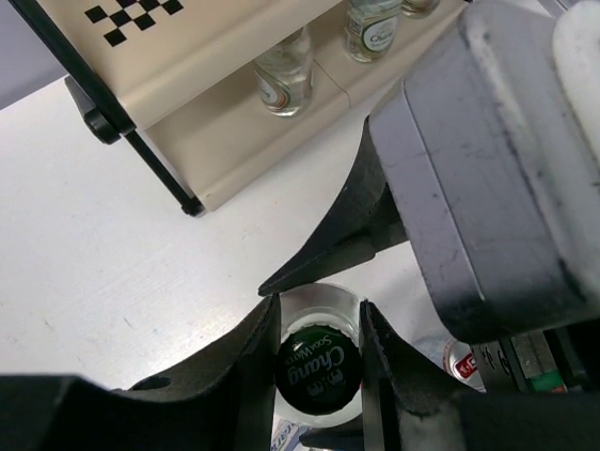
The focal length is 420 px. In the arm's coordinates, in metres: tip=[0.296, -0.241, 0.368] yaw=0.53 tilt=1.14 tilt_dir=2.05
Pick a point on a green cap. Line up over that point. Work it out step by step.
Green cap: pixel (318, 368)
Spot straight below the gripper: (323, 309)
Error right in the picture ~ -0.002 m
Error up in the picture ~ -0.021 m
Picture right, in the arm's axes = (cos(yaw), sin(yaw)) = (cos(0.53), sin(0.53)) = (0.863, 0.506)
Picture up, in the arm's axes = (-sin(yaw), cos(yaw)) = (-0.506, 0.863)
Move = error right * picture right + error up * picture up = -0.002 * (0.863, 0.506) + (-0.021) * (-0.506, 0.863) = (0.009, -0.019) m
Goal = tip + move = (0.296, -0.241) + (0.009, -0.019) = (0.305, -0.260) m
Distance to move = sqrt(0.009**2 + (-0.019)**2) = 0.021 m
Lined up to begin with (within 0.02 m)? 0.021 >= 0.02, so no
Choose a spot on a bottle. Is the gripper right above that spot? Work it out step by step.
Bottle: pixel (283, 68)
Spot straight below the gripper: (323, 309)
Error right in the picture ~ -0.034 m
Error up in the picture ~ 0.275 m
Picture right, in the arm's axes = (cos(yaw), sin(yaw)) = (cos(0.53), sin(0.53)) = (0.863, 0.506)
Picture up, in the arm's axes = (-sin(yaw), cos(yaw)) = (-0.506, 0.863)
Move = error right * picture right + error up * picture up = -0.034 * (0.863, 0.506) + 0.275 * (-0.506, 0.863) = (-0.168, 0.220) m
Goal = tip + move = (0.296, -0.241) + (-0.168, 0.220) = (0.128, -0.021) m
Distance to move = sqrt((-0.168)**2 + 0.220**2) = 0.277 m
Lined up (within 0.02 m)? 0.277 >= 0.02, so no
